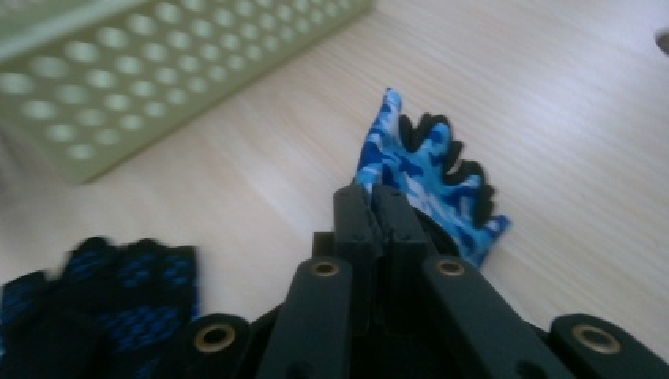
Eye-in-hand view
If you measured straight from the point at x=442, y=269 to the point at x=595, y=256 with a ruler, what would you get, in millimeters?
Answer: Just about 155mm.
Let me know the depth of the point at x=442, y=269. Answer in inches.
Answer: I'd say 2.8in.
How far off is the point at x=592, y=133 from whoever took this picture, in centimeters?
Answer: It's about 22.2cm away.
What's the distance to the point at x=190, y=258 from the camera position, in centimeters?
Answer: It's about 16.8cm away.
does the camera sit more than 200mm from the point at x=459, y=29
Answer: Yes
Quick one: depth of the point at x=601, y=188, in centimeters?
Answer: Looks like 19.8cm.
